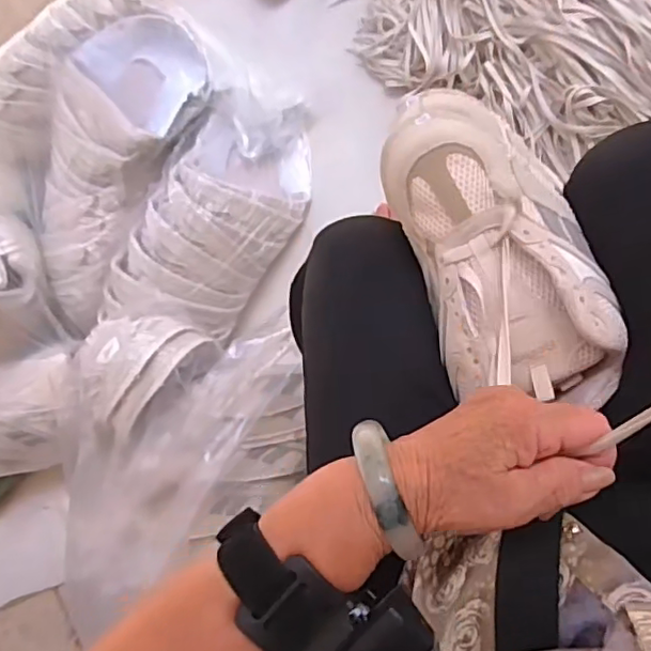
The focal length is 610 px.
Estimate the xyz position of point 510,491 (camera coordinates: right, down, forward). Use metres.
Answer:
(0.081, 0.072, 0.252)

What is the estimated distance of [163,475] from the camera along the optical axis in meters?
0.748

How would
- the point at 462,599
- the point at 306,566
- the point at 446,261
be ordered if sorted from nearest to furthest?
the point at 306,566 → the point at 462,599 → the point at 446,261

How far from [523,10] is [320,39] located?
1.055 ft

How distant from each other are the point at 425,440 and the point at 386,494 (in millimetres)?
31

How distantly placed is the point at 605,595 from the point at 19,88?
0.945m

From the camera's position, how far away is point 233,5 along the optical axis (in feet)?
3.163

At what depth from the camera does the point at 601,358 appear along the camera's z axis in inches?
14.10

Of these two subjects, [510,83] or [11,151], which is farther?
[11,151]

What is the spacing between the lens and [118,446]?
0.750 m

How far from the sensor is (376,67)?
2.849 feet

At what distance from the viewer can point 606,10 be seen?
0.692 metres

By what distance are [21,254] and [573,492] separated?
2.548 ft

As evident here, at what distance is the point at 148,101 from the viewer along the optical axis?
2.730 feet

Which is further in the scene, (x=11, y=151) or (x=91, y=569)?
(x=11, y=151)

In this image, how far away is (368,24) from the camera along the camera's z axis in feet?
2.895

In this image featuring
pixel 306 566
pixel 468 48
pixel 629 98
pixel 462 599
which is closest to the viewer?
pixel 306 566

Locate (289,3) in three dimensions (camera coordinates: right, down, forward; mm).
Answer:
(-44, -482, 948)

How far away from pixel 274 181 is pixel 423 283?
518 millimetres

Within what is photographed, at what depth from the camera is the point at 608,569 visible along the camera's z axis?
0.858 ft

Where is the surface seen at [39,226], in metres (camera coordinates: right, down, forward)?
(-0.381, -0.134, 0.913)

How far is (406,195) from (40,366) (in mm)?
619

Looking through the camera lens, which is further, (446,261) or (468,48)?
(468,48)
